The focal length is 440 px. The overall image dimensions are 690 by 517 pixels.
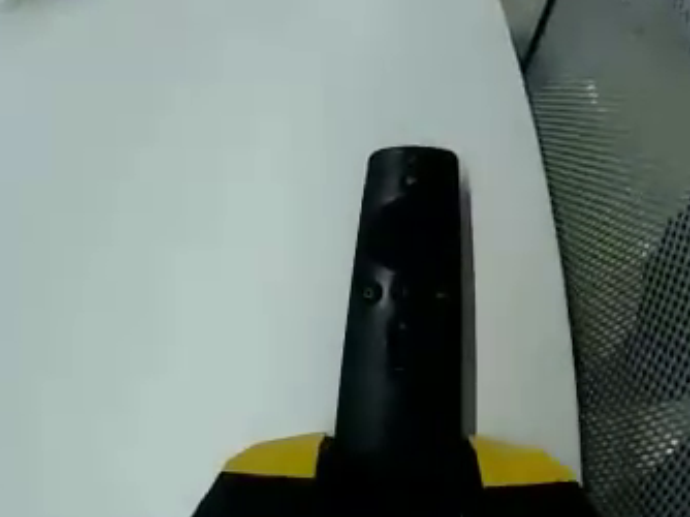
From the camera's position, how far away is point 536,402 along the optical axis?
0.136 meters

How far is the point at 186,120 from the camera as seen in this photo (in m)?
0.219

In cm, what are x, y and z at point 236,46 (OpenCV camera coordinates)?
(-7.4, -13.4, 25.3)

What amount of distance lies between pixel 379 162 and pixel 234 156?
74 mm

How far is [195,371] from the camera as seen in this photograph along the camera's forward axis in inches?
6.03

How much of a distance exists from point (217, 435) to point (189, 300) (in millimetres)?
54

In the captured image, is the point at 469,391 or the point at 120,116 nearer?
the point at 469,391

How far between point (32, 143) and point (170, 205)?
141mm

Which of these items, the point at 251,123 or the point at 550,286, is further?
the point at 251,123

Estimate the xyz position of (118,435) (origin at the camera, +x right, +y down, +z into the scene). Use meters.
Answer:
(-0.088, 0.068, 0.141)

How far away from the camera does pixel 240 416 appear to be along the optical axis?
144mm

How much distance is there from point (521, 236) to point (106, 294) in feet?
0.586

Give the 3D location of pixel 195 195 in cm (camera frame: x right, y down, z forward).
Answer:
(-7.0, -2.8, 19.3)

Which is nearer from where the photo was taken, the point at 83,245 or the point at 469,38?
the point at 83,245

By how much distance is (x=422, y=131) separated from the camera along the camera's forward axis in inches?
7.90

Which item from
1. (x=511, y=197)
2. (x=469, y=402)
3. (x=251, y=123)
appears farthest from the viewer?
(x=251, y=123)

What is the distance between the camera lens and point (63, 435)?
0.462 ft

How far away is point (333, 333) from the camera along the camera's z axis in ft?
0.513

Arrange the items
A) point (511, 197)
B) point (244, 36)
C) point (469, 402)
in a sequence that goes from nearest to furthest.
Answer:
point (469, 402), point (511, 197), point (244, 36)

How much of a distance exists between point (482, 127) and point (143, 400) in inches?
7.62

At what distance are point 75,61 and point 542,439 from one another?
1.253 feet

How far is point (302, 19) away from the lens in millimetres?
263

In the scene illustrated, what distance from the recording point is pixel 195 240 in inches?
7.12
